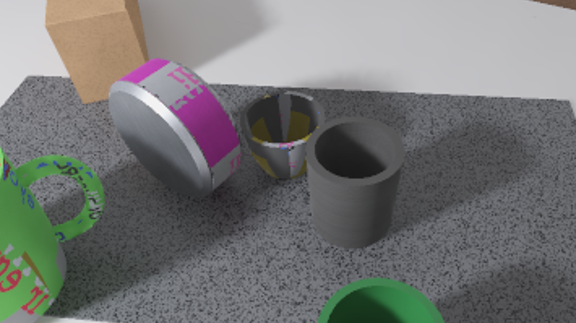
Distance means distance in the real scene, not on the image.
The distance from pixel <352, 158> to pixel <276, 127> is 7.1 cm.
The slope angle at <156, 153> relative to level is 90°.
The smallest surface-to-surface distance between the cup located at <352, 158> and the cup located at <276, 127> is 1.2 cm.
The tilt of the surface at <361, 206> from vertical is 2°.
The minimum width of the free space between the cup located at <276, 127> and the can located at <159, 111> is 0.5 cm.
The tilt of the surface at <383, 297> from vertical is 4°.
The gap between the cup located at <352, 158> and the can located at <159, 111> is 4.4 cm.
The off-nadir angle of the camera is 45°.
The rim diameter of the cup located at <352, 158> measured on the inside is 4.4 cm.
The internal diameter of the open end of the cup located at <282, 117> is 4.9 cm.
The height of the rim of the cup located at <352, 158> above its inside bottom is 5.1 cm.
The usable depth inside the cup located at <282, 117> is 3.7 cm.
